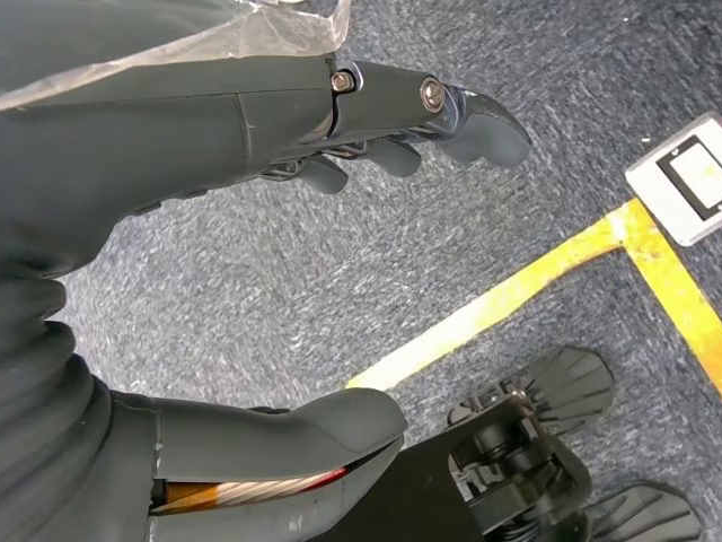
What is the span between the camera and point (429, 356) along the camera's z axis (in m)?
0.700

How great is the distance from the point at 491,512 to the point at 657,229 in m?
0.466

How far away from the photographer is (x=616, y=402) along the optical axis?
55.2cm

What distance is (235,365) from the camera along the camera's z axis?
3.110 ft

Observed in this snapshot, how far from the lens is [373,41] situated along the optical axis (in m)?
0.742

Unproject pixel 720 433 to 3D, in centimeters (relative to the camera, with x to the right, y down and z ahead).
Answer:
(39.2, 17.7, 50.1)

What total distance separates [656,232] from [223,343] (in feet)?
2.520

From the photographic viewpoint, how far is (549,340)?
599 millimetres

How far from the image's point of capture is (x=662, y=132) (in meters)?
0.544

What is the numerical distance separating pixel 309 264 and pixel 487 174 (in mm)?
342

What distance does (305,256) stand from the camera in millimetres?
847

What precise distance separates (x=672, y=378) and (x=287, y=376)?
23.43 inches

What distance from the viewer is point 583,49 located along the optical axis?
1.948ft

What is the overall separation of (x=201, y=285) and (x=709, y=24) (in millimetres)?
931

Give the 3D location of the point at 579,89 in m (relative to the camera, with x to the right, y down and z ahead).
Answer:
(0.277, -0.230, 0.594)

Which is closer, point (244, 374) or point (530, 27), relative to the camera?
point (530, 27)

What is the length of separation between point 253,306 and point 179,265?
0.243 m

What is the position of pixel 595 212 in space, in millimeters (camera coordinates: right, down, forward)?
(288, -71, 577)

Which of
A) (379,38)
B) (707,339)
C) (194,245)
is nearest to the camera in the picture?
(707,339)

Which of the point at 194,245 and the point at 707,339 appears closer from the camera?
the point at 707,339

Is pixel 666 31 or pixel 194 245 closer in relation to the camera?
pixel 666 31

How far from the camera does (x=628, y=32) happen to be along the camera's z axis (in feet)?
1.865

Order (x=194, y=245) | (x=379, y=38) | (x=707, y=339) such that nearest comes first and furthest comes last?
(x=707, y=339), (x=379, y=38), (x=194, y=245)
